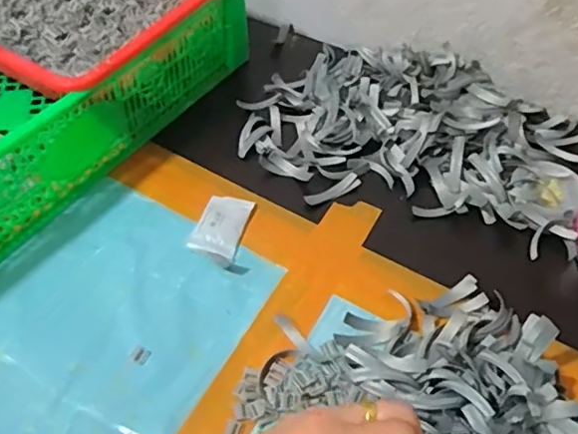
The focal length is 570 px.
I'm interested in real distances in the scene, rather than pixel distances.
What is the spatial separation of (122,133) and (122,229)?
0.11m

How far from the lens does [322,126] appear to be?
22.49 inches

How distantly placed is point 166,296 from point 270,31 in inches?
15.48

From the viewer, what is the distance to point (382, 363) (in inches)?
15.44

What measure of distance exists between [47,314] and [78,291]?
0.03m

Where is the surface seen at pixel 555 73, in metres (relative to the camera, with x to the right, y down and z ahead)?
(0.265, -0.142, 0.564)

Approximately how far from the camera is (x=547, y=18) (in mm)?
535

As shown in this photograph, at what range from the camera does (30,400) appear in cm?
38.7

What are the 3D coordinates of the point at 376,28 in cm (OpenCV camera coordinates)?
(10.1, -21.9, 66.0)

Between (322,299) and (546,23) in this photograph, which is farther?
(546,23)

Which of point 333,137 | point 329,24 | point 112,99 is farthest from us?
point 329,24

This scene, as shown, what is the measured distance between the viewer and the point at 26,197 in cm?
47.5

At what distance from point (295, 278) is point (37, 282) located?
0.673ft

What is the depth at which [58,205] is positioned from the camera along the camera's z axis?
50.6 cm

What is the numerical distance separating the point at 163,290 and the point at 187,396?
8.8 centimetres

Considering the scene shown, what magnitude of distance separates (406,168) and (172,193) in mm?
219

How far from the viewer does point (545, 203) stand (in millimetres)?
502

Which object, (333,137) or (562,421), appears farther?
(333,137)

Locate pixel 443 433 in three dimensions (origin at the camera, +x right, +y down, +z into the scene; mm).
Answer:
(102, 142, 372)

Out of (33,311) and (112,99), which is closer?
(33,311)

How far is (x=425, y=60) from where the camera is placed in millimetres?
571

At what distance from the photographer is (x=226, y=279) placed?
1.495ft

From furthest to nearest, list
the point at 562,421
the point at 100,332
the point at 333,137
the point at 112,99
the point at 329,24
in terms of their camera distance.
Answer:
the point at 329,24
the point at 333,137
the point at 112,99
the point at 100,332
the point at 562,421
